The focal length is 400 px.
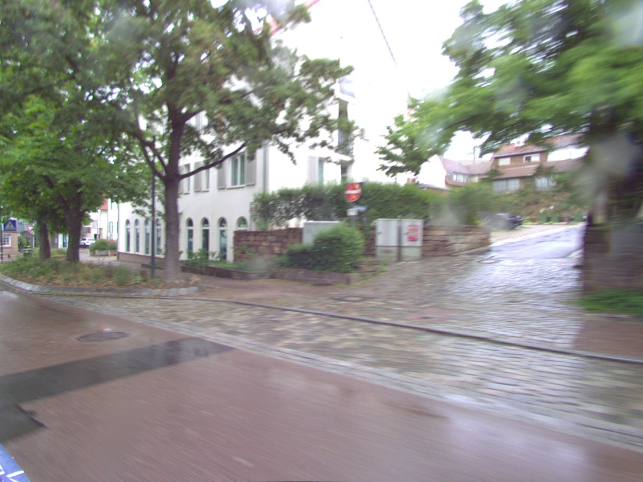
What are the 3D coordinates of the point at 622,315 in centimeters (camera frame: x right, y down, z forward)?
(528, 127, 734)

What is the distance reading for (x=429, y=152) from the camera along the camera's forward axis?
52.8 ft

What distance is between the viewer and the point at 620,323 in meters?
6.67

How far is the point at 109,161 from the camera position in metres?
18.1

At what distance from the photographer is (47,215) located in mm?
23043

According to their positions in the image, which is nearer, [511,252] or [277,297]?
[277,297]

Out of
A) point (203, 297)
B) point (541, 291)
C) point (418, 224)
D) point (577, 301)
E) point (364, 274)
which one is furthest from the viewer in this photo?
point (418, 224)

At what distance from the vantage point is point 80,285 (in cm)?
1195

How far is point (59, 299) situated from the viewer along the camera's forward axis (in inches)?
402

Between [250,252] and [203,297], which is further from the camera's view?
[250,252]

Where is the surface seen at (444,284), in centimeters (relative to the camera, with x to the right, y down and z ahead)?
(333, 116, 1106)

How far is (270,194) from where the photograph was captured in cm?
1707

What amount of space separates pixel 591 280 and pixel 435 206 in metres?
8.10

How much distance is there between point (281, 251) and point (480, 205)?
905cm

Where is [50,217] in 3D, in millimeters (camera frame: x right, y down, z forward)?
(-15835, -1306, 22611)

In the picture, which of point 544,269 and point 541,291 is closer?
point 541,291

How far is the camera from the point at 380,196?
15.5 metres

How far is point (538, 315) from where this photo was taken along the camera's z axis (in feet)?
24.5

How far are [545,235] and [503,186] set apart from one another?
29623 millimetres

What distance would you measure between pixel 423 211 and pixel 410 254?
203cm

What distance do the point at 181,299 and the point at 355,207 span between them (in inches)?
303

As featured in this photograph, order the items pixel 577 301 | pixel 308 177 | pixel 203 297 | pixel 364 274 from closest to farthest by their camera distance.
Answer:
1. pixel 577 301
2. pixel 203 297
3. pixel 364 274
4. pixel 308 177

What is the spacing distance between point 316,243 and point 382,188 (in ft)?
11.1
